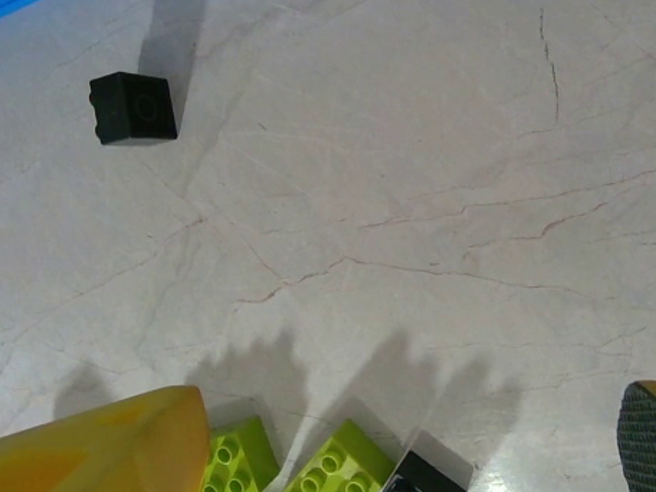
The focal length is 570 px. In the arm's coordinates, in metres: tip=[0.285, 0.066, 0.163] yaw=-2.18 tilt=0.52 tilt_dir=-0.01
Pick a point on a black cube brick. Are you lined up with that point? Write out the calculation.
Black cube brick: pixel (133, 110)
Going straight down, the gripper lands at: (523, 273)
Gap right in the image ≈ -0.178 m
Gap up in the image ≈ 0.075 m
Image right, in the arm's axes = (cos(yaw), sin(yaw)) = (cos(-2.18), sin(-2.18)) = (-0.572, -0.820)
Image up, in the arm's axes = (-sin(yaw), cos(yaw)) = (0.820, -0.572)
Move = gap right × image right + gap up × image up = -0.178 × (-0.572, -0.820) + 0.075 × (0.820, -0.572) = (0.163, 0.103) m
Goal = tip + move = (0.285, 0.066) + (0.163, 0.103) = (0.448, 0.169) m
Distance to move = √(0.163² + 0.103²) = 0.193 m
Lined up (within 0.02 m)? 0.193 ≥ 0.02, so no
